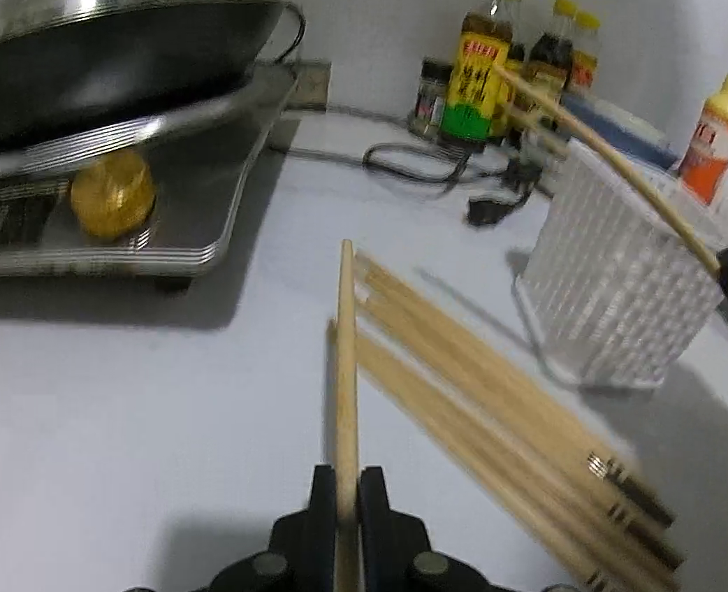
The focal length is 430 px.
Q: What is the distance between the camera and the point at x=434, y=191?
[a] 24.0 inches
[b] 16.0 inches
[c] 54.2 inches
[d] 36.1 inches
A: b
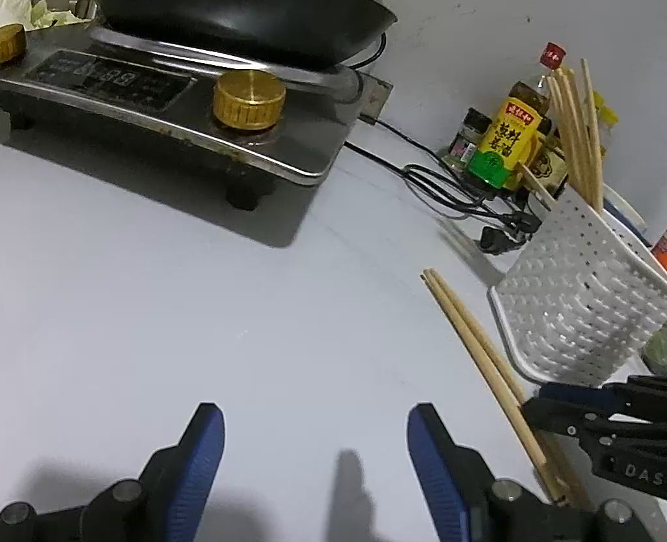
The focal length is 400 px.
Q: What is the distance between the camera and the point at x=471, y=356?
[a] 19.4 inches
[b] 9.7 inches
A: b
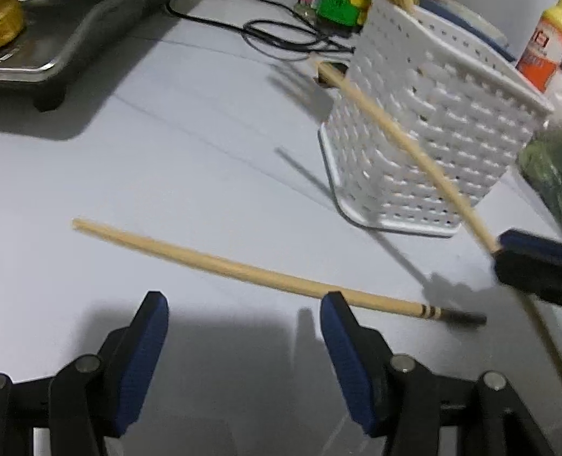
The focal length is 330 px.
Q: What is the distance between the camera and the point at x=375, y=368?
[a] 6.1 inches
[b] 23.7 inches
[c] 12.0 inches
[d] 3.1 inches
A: d
